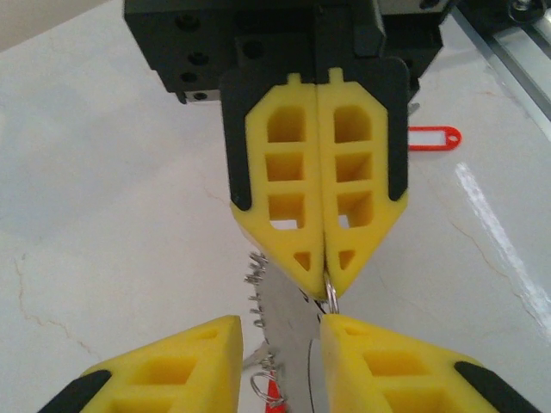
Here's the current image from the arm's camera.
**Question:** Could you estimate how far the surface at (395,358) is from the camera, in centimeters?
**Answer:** 7.1 cm

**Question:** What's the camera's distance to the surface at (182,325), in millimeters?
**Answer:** 263 mm

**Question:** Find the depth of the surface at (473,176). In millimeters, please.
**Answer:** 247 mm

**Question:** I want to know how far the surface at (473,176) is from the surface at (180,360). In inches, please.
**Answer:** 9.7 in

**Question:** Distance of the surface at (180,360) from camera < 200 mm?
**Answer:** yes

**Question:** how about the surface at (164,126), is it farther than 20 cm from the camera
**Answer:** yes

